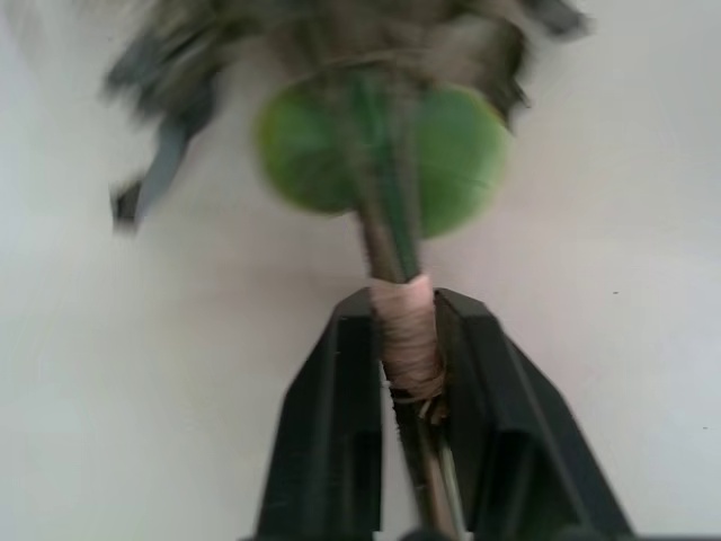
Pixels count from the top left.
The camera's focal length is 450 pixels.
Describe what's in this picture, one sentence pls A black gripper holds a bundle of stems bound with pale twine, with blurry green and grayish foliage at the top, against a plain off-white surface.
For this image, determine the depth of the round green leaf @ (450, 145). About 8.4 cm from the camera.
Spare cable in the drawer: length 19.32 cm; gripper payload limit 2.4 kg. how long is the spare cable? The spare cable is 19.32 cm long.
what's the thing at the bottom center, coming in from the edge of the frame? black two-fingered gripper
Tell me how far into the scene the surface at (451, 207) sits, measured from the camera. That's 8.6 cm.
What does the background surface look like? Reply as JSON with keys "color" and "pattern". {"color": "off-white", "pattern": "mostly plain"}
